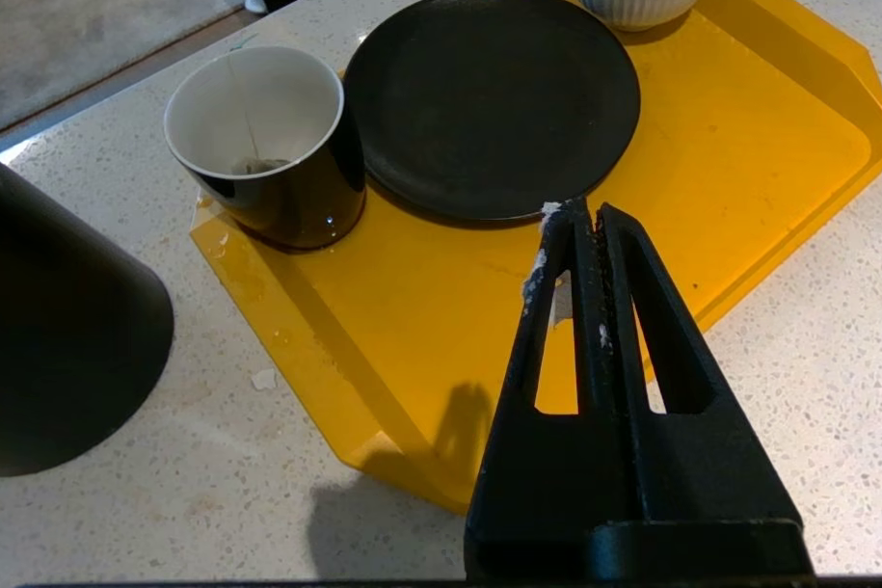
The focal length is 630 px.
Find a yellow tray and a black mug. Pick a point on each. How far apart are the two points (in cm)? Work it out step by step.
Yellow tray: pixel (784, 134), depth: about 43.9 cm
Black mug: pixel (259, 144), depth: about 37.9 cm
Gap across the image: about 34.3 cm
Depth gap = 43.9 - 37.9 = 6.0 cm
Distance = sqrt(gap across the image^2 + depth gap^2) = sqrt(34.3^2 + 6.0^2) = 34.8 cm
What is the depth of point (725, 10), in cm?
48.4
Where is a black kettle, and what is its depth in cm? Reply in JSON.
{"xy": [13, 307], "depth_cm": 26.3}
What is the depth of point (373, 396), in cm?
32.9
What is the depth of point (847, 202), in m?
0.412
